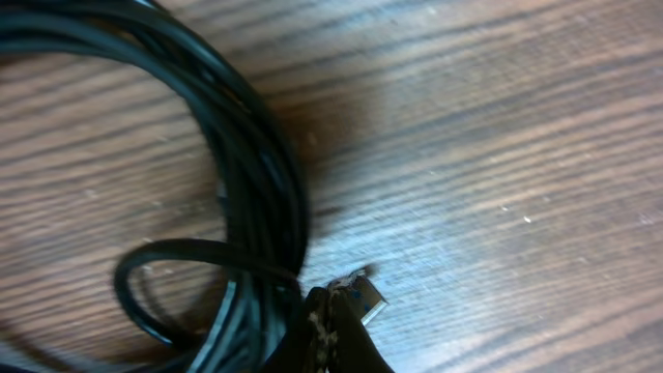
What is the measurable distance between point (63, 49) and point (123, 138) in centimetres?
2.7

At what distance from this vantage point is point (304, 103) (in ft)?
0.327

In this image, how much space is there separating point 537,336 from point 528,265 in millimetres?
35

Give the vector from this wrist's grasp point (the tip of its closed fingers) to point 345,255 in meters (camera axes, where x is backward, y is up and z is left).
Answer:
(-0.022, 0.010, -0.006)

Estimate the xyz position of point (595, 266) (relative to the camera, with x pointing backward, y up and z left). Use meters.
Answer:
(-0.124, -0.030, -0.098)

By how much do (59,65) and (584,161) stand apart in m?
0.163

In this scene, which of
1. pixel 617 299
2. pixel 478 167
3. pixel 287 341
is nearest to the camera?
pixel 287 341

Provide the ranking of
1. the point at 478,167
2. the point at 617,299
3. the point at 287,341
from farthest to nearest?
the point at 617,299, the point at 478,167, the point at 287,341

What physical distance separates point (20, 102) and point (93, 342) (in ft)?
0.286

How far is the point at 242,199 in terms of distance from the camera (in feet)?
0.315

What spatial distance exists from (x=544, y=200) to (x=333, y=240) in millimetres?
74

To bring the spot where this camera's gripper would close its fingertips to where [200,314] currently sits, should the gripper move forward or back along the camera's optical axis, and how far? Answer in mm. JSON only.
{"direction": "forward", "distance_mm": 27}

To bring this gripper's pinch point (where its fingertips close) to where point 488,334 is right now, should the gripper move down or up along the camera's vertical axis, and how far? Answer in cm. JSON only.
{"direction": "down", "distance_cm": 2.5}

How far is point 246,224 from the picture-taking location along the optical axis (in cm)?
9.7

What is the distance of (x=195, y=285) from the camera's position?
0.118 metres

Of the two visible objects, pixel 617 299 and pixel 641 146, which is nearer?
pixel 641 146

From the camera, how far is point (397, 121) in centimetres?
10.3

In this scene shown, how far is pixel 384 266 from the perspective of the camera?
12.0cm

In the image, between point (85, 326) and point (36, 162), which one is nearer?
point (36, 162)

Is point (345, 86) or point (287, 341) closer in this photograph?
point (287, 341)

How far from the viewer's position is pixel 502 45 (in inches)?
3.83

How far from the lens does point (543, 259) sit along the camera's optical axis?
0.401 feet

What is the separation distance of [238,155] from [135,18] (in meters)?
0.042

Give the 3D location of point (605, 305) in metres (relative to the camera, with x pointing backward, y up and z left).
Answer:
(-0.131, -0.046, -0.107)

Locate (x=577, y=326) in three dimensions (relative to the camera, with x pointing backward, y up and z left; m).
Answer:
(-0.134, -0.056, -0.098)

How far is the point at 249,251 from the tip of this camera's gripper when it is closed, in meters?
0.028

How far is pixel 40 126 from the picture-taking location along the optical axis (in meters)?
0.098
